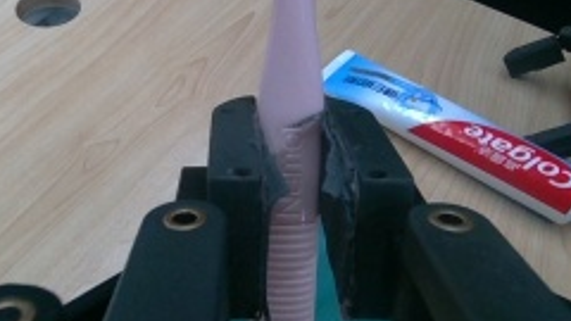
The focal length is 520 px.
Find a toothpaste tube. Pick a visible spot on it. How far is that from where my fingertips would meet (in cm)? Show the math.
Where the fingertips would meet: at (300, 159), depth ≈ 11.2 cm
Toothpaste tube: at (465, 143), depth ≈ 33.3 cm
Forward = object depth − fingertip depth = 33.3 − 11.2 = 22.1 cm
Right of the fingertips ≈ 12.6 cm
Down from the fingertips ≈ -0.6 cm
Distance = √(forward² + right² + down²) = √(22.1² + 12.6² + (-0.6)²) = 25.4 cm
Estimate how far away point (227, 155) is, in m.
0.088
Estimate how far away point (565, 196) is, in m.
0.310
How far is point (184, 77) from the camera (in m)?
0.377
